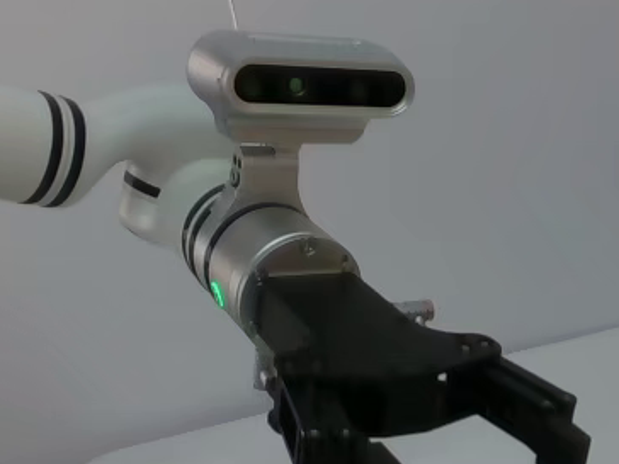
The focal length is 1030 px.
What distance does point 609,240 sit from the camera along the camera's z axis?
88.9 centimetres

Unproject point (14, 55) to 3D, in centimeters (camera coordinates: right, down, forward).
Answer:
(-22.3, -13.4, 81.0)

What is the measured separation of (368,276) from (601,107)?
24.3 centimetres

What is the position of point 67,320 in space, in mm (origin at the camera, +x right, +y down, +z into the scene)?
(-195, 72, 846)

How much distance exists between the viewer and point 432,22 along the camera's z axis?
2.742 ft

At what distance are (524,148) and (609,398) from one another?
233mm

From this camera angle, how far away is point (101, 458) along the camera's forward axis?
833 mm

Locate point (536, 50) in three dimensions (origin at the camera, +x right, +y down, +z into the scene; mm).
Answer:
(187, -150, 848)

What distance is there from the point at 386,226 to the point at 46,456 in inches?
13.33

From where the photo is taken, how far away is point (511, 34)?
844 mm

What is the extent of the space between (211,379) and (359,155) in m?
0.225

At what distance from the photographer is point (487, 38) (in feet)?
2.764

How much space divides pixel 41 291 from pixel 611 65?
0.502 m

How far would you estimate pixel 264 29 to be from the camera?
825 millimetres

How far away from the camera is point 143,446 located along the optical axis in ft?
2.733

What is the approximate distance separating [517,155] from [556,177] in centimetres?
4.1

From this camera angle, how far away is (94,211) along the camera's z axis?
0.834 m

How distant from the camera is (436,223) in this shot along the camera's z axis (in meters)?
0.869
